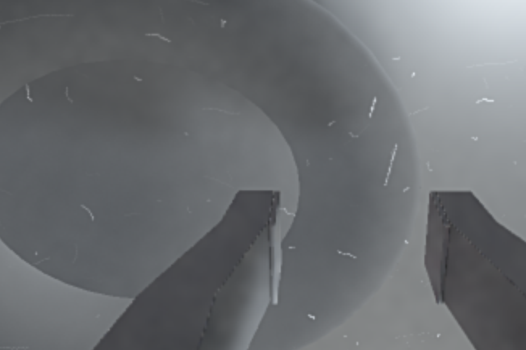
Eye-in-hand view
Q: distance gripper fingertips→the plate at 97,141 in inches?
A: About 3.7in
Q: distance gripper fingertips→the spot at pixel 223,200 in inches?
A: About 2.9in
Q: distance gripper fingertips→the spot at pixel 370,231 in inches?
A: About 2.6in
